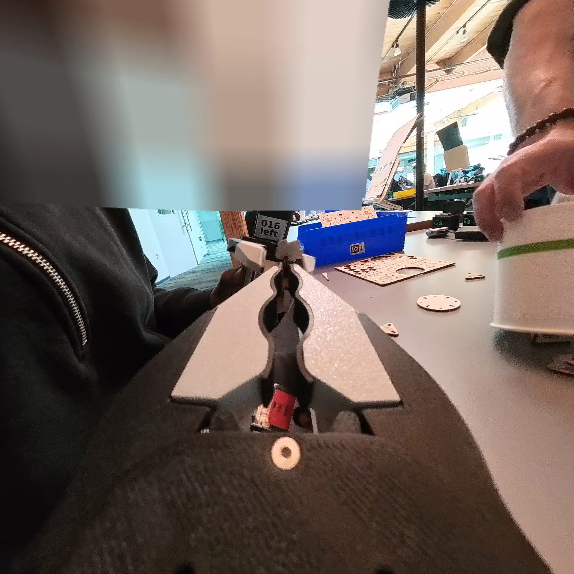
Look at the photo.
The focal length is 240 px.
Q1. Taking depth into account, what's the distance between the wooden disc at (x=438, y=302) and the spot at pixel (x=500, y=424)? Use a full sentence.
A1. The estimated distance from the spot at pixel (x=500, y=424) to the wooden disc at (x=438, y=302) is 20.8cm.

Q2. Which of the white tub at (x=534, y=279) or the wooden disc at (x=438, y=302) is the shorter distance from the camera? Use a full sentence.
A2. Out of the white tub at (x=534, y=279) and the wooden disc at (x=438, y=302), closest to the camera is the white tub.

Q3. What's the z-distance of the spot at pixel (x=500, y=424) from the camera? Use a full sentence.
A3. The camera sees the spot at pixel (x=500, y=424) at a depth of 16.9cm.

